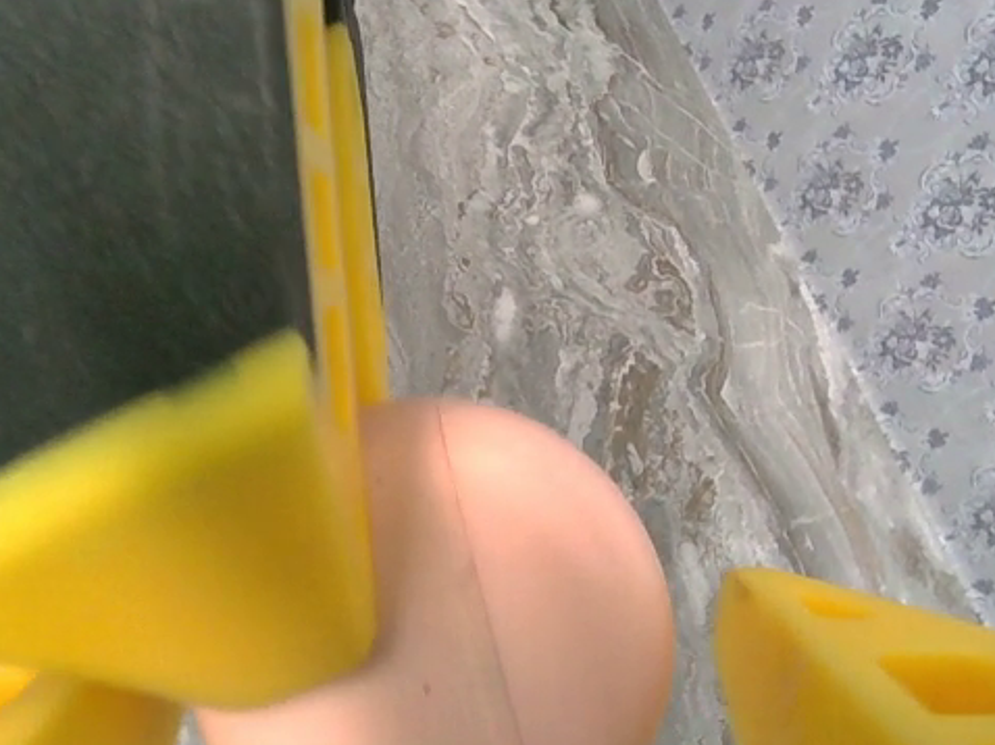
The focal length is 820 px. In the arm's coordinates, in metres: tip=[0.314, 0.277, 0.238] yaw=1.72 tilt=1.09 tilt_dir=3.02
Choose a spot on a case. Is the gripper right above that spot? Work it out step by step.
Case: at (490, 637)
Where the gripper would land: (451, 614)
Gap right in the image ≈ -0.005 m (measured parallel to the ground, though from here the point appears right of the landing spot)
Gap up in the image ≈ -0.005 m
Image right, in the arm's axes = (cos(yaw), sin(yaw)) = (cos(1.72), sin(1.72)) = (-0.149, 0.989)
Image up, in the arm's axes = (-sin(yaw), cos(yaw)) = (-0.989, -0.149)
Move = gap right × image right + gap up × image up = -0.005 × (-0.149, 0.989) + (-0.005) × (-0.989, -0.149) = (0.006, -0.004) m
Target = tip + move = (0.314, 0.277) + (0.006, -0.004) = (0.320, 0.273) m
Distance to move = √(0.006² + (-0.004)²) = 0.007 m
Lined up (within 0.02 m)? 0.007 < 0.02, so yes
